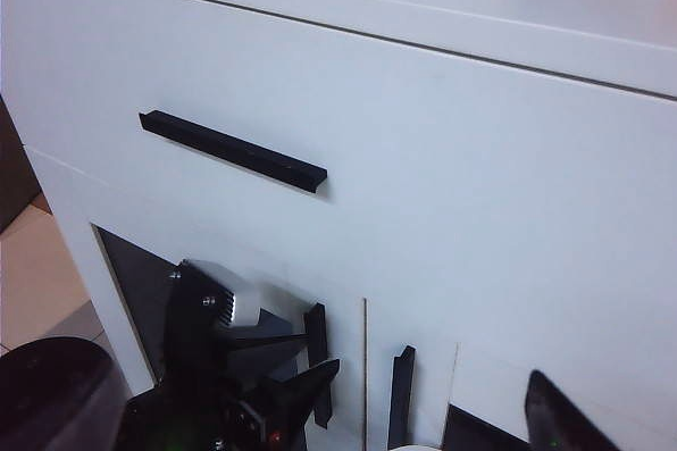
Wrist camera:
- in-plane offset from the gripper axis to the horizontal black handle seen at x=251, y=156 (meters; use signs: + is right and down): [-0.070, 0.077]
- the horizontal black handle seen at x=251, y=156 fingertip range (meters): 0.244
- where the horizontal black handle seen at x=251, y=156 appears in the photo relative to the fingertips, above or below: above
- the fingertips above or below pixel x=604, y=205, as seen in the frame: below
